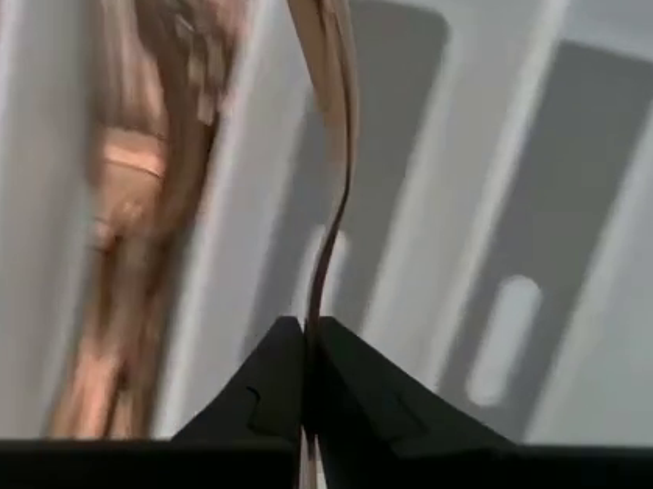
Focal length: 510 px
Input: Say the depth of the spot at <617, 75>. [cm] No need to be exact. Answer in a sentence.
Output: Measured from the camera, the spot at <617, 75> is 15 cm away.
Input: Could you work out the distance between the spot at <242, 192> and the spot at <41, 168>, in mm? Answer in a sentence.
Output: In the real scene, the spot at <242, 192> and the spot at <41, 168> are separated by 59 mm, point to point.
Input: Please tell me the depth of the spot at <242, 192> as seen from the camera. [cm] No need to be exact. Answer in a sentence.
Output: The spot at <242, 192> appears at a camera distance of 15 cm.
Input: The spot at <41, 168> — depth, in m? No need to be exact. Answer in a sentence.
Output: Relative to the camera, the spot at <41, 168> sits at a depth of 0.13 m.
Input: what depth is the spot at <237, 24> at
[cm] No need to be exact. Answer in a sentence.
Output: Relative to the camera, the spot at <237, 24> sits at a depth of 14 cm.
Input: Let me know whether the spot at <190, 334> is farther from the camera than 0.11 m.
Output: yes
